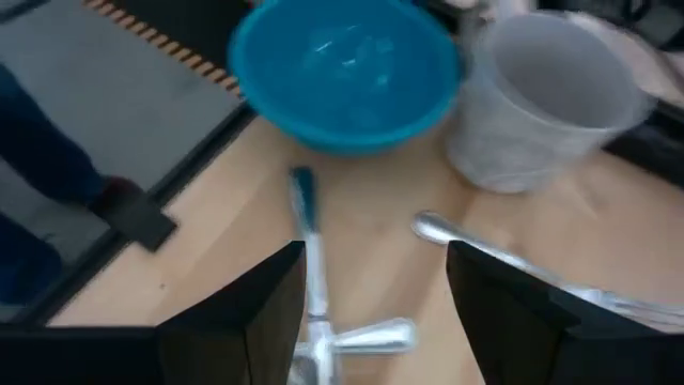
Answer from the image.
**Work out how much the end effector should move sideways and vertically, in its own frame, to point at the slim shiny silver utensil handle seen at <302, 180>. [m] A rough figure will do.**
You'd move 0.04 metres left and 0.02 metres down.

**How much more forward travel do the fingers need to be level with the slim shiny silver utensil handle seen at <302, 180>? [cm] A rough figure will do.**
Something like 14 centimetres.

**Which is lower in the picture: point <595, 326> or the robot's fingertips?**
In the picture, point <595, 326> appears lower than the robot's fingertips.

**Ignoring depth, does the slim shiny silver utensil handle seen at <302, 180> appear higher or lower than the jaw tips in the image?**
In the image, the slim shiny silver utensil handle seen at <302, 180> appears higher than the jaw tips.

